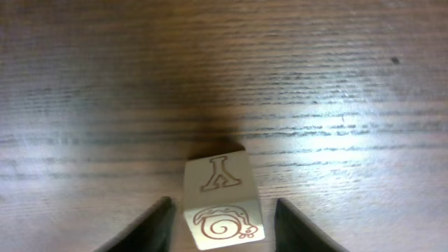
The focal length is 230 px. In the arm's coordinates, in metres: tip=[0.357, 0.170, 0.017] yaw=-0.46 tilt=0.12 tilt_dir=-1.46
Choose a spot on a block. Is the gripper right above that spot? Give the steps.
Block: pixel (221, 201)
Going straight down, the gripper lands at: (221, 208)
Offset right in the picture ≈ 0.000 m
Offset up in the picture ≈ 0.009 m
Picture right, in the arm's axes = (cos(yaw), sin(yaw)) = (cos(-0.46), sin(-0.46)) = (0.896, -0.444)
Picture up, in the arm's axes = (-sin(yaw), cos(yaw)) = (0.444, 0.896)
Move = offset right · picture right + offset up · picture up = 0.000 · (0.896, -0.444) + 0.009 · (0.444, 0.896) = (0.004, 0.008) m
Target = tip + move = (0.357, 0.170) + (0.004, 0.008) = (0.361, 0.178) m
Length of the move = √(0.004² + 0.008²) = 0.009 m
Lined up (within 0.02 m)? 0.009 < 0.02, so yes
